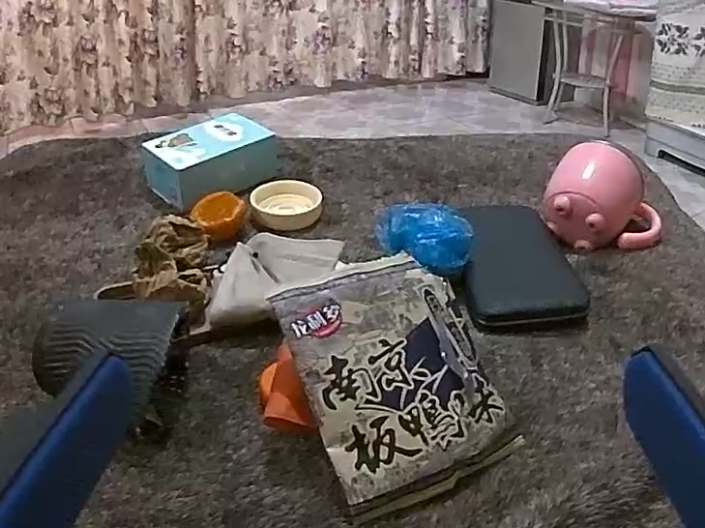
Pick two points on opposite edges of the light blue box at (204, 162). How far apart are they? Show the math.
Real size ≈ 12.7 cm
Edges: (146, 179), (276, 142)
Apparent size = sqrt((276 - 146)^2 + (179 - 142)^2) = 135 px
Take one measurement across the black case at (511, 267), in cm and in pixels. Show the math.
Real size ≈ 7.7 cm
Edges: (465, 269), (571, 265)
Apparent size = sqrt((571 - 465)^2 + (269 - 265)^2) = 106 px
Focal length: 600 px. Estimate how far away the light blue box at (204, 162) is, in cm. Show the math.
Distance = focal length * real size / apparent size = 600 * 12.7 / 135 = 56.4 cm
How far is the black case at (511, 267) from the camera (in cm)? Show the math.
Distance = focal length * real size / apparent size = 600 * 7.7 / 106 = 43.6 cm
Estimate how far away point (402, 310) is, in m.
0.292
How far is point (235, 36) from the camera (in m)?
2.582
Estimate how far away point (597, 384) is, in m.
0.318
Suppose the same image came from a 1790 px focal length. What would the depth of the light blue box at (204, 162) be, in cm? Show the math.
Distance = focal length * real size / apparent size = 1790 * 12.7 / 135 = 168.4 cm
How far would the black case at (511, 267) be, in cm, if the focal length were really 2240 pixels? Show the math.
Distance = focal length * real size / apparent size = 2240 * 7.7 / 106 = 162.7 cm
